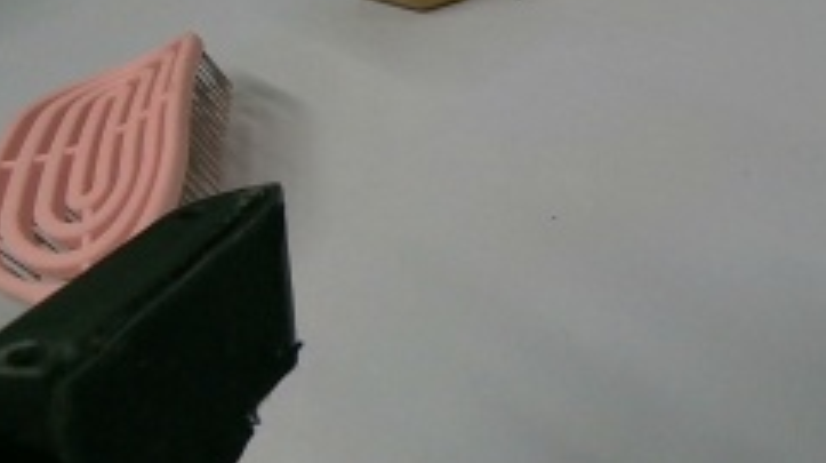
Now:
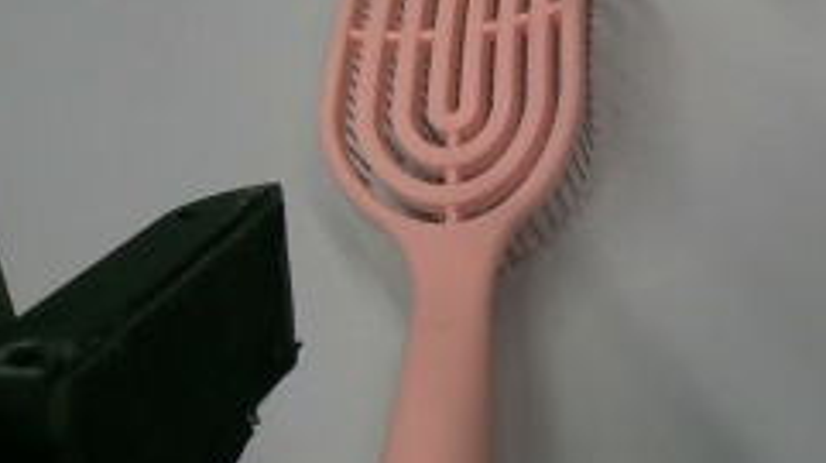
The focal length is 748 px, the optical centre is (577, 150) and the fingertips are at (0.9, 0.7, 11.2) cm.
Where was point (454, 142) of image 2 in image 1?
[88, 214]
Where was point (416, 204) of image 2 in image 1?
[55, 270]
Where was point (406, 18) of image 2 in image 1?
[54, 143]
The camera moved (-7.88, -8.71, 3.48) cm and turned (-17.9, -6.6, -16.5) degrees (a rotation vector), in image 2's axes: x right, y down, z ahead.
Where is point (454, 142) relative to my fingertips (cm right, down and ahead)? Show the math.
Same point in image 1: (88, 214)
Lens distortion: small
With the camera's turn undone = (88, 214) rotated by (17.9, 6.6, 16.5) degrees = (217, -146)
Disparity in y = -146 - 142 = -288 px
Pixels from centre = -146 - 150 = -296 px
Depth = (focal length × move down - pixels from centre × move ahead) / disparity = (748 × (-8.71) - (-296) × 3.48) / (-288) = (-6515.08 - (-1030.08)) / (-288) = -5485 / (-288) = 19.0 cm
Right of the camera = (x - centre x) × depth / focal length = (454 - 577) × 19.0 / 748 = -3.1 cm
Down from the camera = (y - centre y) × depth / focal length = (142 - 150) × 19.0 / 748 = -0.2 cm
Offset = (right, down, depth) - fingertips = (-3.1, -0.2, 19.0) - (0.9, 0.7, 11.2) = (-4.0, -0.9, 7.8) cm
Between the fingers? no
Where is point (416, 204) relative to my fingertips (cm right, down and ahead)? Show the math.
Same point in image 1: (55, 270)
Lens distortion: small
With the camera's turn undone = (55, 270) rotated by (17.9, 6.6, 16.5) degrees = (182, -99)
Disparity in y = -99 - 204 = -303 px
Pixels from centre = -99 - 150 = -249 px
Depth = (focal length × move down - pixels from centre × move ahead) / disparity = (748 × (-8.71) - (-249) × 3.48) / (-303) = (-6515.08 - (-866.52)) / (-303) = -5648.56 / (-303) = 18.6 cm
Right of the camera = (x - centre x) × depth / focal length = (416 - 577) × 18.6 / 748 = -4.0 cm
Down from the camera = (y - centre y) × depth / focal length = (204 - 150) × 18.6 / 748 = 1.3 cm
Offset = (right, down, depth) - fingertips = (-4.0, 1.3, 18.6) - (0.9, 0.7, 11.2) = (-4.9, 0.6, 7.4) cm
Between the fingers? no
